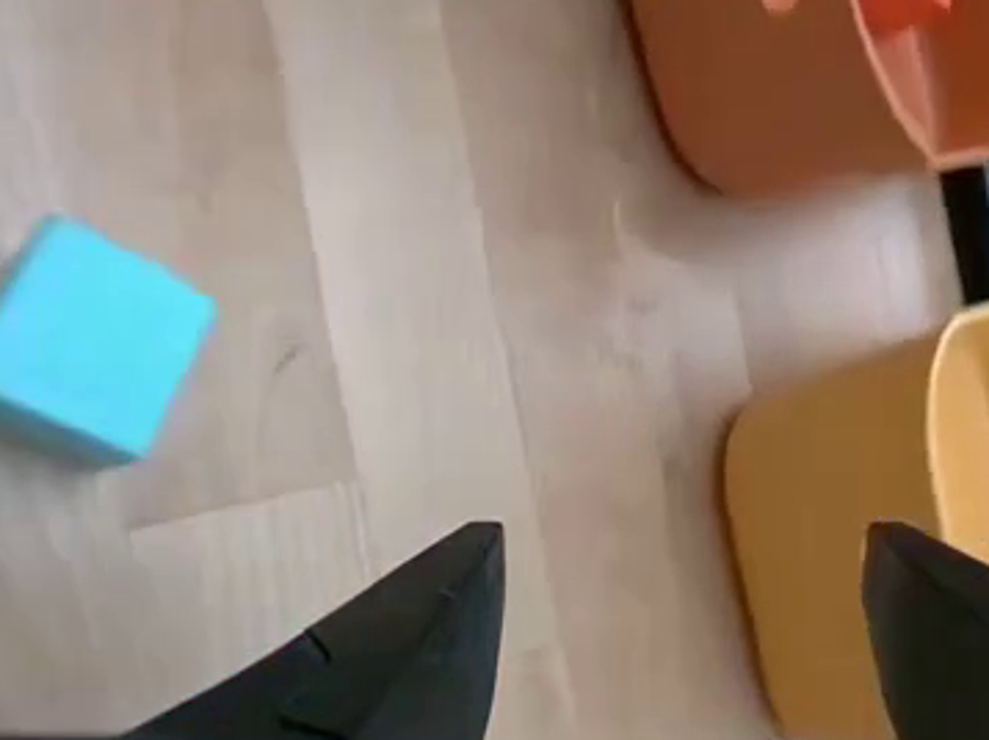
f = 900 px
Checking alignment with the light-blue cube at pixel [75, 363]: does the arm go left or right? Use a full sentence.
Relative to my fingers, the light-blue cube at pixel [75, 363] is on my left.
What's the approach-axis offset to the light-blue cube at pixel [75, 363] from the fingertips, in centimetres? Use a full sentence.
Depth-wise, along the approach, the light-blue cube at pixel [75, 363] lies in front of the fingers by 3.6cm.
